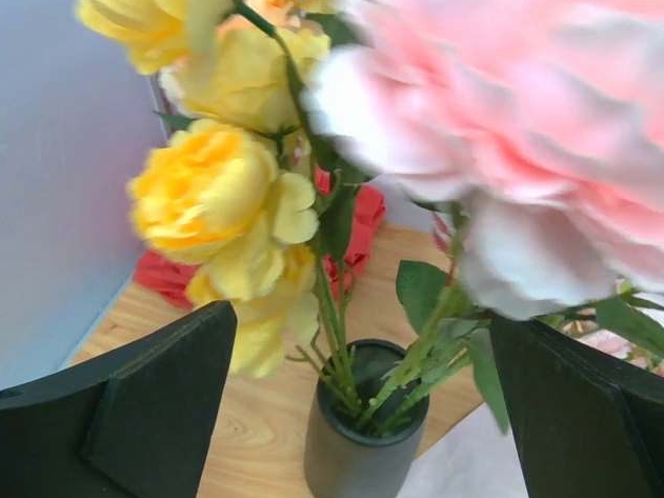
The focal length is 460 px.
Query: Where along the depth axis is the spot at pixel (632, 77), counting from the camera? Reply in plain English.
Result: Roughly 2.7 inches.
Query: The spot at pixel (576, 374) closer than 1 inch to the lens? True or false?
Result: False.
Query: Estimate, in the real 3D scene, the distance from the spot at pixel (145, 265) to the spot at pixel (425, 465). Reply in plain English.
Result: Best guess: 15.8 inches.
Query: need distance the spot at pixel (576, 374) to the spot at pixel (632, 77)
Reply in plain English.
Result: Best guess: 2.2 inches.
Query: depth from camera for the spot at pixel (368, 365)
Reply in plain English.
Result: I'd estimate 11.9 inches.
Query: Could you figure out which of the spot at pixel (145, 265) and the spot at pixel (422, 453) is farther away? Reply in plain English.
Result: The spot at pixel (145, 265) is further.
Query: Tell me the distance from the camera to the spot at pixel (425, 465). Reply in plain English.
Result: The camera is 17.7 inches from the spot at pixel (425, 465).
